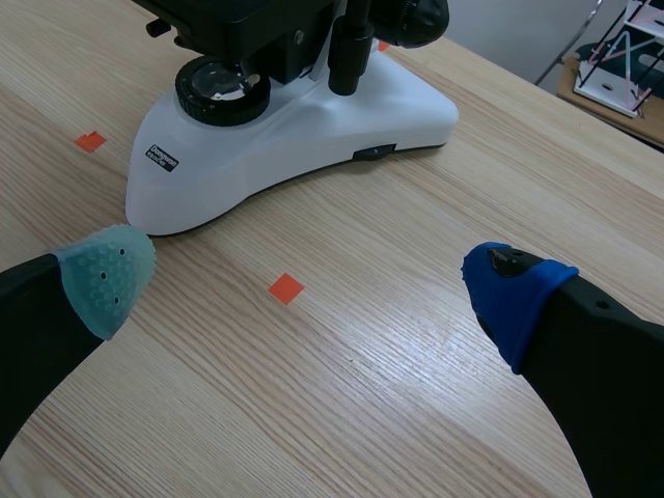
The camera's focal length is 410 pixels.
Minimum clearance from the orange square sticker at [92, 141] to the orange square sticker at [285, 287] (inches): 7.6
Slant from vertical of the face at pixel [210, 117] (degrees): 20
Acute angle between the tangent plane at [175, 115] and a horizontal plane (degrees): 34
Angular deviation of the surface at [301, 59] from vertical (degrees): 10
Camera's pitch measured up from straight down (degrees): 29
